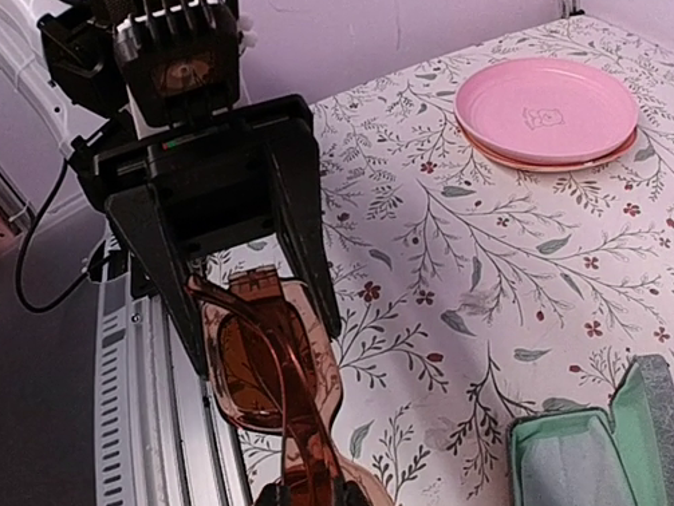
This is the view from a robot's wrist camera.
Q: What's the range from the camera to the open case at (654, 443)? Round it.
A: Around 16 centimeters.
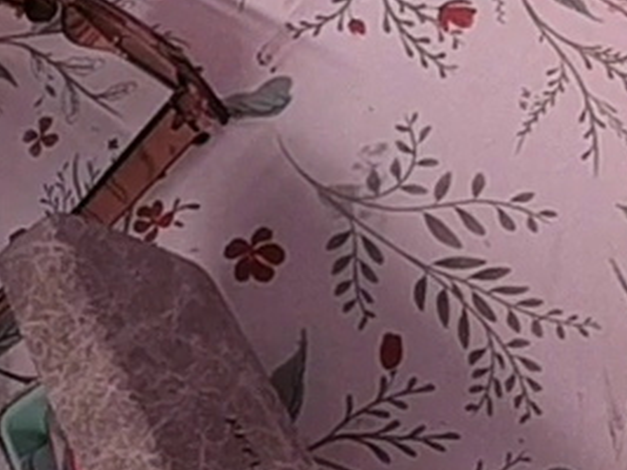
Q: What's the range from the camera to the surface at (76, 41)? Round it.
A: Around 27 centimeters.
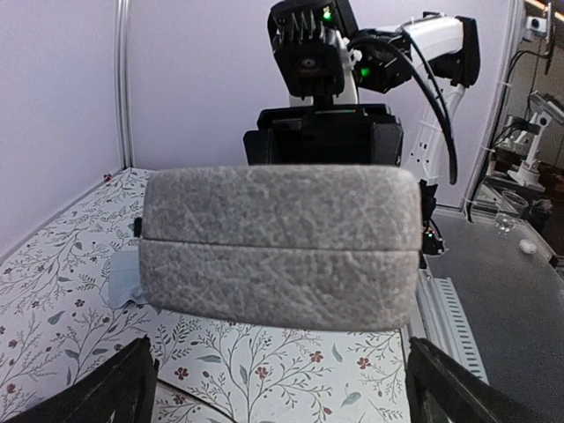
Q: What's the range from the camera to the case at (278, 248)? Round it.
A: Around 6 centimeters.
